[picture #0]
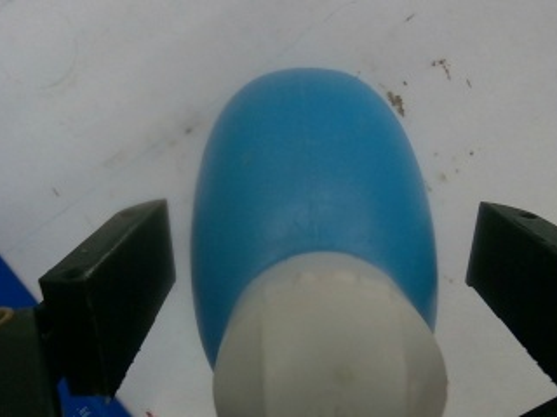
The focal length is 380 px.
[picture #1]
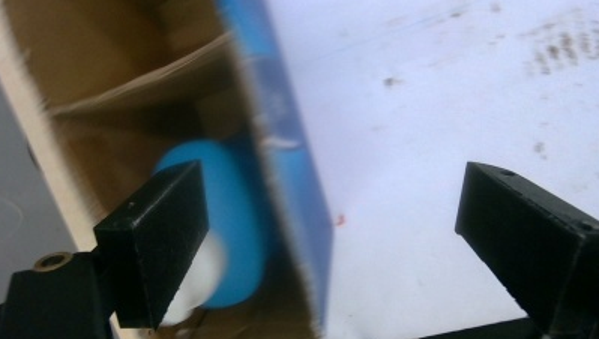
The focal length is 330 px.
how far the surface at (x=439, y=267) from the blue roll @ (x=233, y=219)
Around 23.7 centimetres.
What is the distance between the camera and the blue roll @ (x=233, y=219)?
Around 16.4 centimetres.
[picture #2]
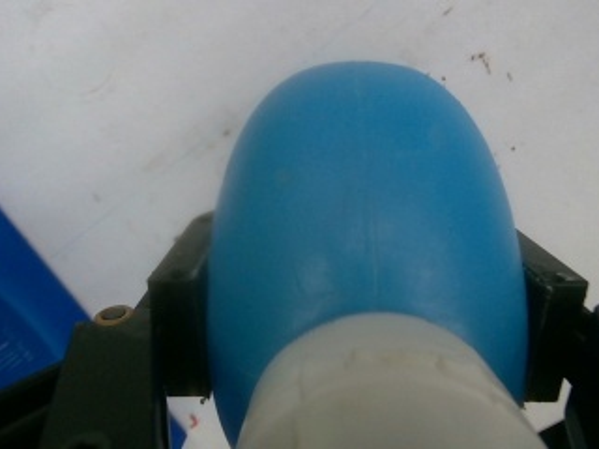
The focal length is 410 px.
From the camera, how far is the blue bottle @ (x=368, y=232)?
Around 6.8 centimetres.
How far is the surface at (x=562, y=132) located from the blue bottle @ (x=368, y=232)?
Around 22.9 centimetres.
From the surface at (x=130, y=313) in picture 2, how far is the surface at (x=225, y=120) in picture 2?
Around 18.9 centimetres.
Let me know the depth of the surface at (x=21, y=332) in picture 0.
Around 6.2 centimetres.
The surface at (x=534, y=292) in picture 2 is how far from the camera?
Around 7.6 centimetres.
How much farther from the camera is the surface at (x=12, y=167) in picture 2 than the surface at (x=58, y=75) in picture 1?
9.4 centimetres.
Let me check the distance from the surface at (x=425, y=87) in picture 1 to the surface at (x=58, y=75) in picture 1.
Around 26.3 centimetres.
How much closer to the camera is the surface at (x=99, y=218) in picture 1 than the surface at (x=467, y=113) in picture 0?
6.1 centimetres.
